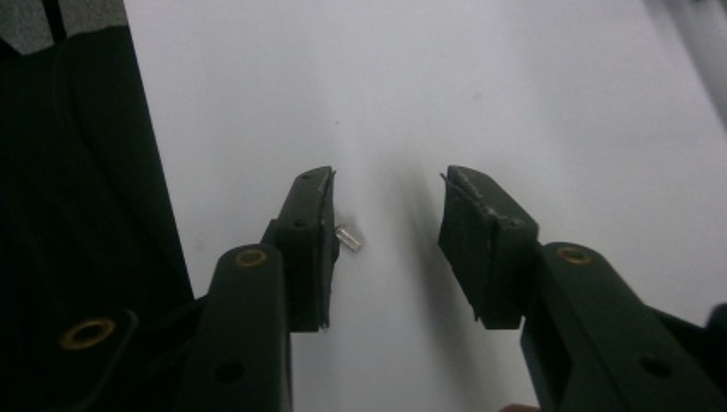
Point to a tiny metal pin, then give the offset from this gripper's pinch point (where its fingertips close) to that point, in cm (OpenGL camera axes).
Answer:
(348,237), offset (-1.4, -0.5, -1.8)

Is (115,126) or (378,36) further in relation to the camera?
(115,126)

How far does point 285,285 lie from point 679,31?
0.493 ft

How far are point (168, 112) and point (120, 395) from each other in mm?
120

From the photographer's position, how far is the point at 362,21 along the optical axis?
0.454ft

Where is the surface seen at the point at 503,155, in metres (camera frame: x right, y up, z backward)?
(0.048, 0.017, -0.127)

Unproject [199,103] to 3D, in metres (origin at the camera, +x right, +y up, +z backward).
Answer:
(-0.063, 0.039, -0.144)

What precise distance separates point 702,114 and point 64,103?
335 millimetres

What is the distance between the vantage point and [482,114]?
12.9cm

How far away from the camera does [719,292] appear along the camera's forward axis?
0.373 feet

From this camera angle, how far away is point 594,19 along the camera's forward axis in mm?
127

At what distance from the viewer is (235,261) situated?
0.072 meters

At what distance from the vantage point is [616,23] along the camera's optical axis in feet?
0.414

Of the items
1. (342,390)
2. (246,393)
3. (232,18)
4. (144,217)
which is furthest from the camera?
(144,217)

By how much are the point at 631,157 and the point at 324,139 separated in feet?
0.339

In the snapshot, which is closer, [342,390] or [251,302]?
[251,302]

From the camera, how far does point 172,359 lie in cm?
6.2

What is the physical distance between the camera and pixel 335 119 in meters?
0.136
